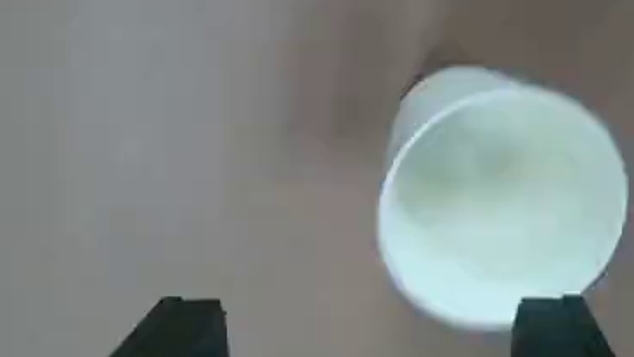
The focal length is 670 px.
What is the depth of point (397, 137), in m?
0.223
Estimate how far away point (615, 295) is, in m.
0.313
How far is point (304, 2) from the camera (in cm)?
26.4
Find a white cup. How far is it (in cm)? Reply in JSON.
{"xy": [504, 182], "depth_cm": 28.1}
